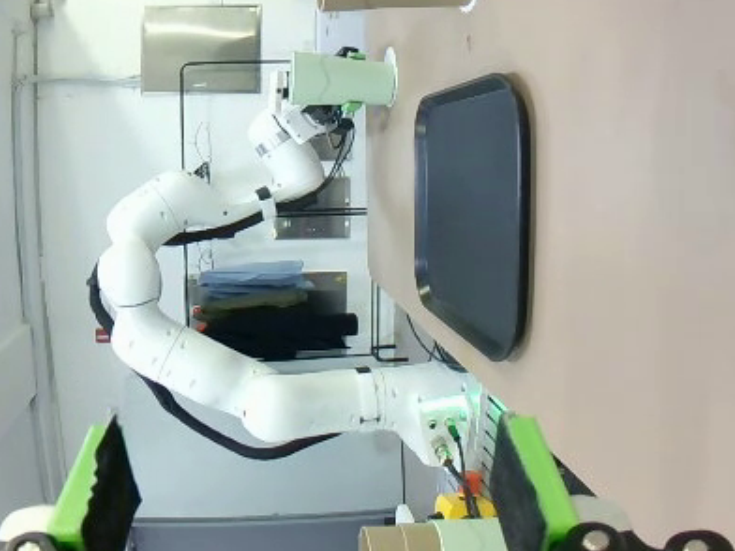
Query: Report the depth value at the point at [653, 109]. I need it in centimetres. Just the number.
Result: 37.8
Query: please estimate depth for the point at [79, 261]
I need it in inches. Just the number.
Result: 165.4
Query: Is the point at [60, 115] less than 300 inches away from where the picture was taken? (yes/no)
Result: Yes.
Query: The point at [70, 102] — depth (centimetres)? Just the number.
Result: 407.7
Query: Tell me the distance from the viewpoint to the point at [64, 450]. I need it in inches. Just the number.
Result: 168.3
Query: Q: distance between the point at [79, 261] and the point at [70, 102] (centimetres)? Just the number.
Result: 106.5
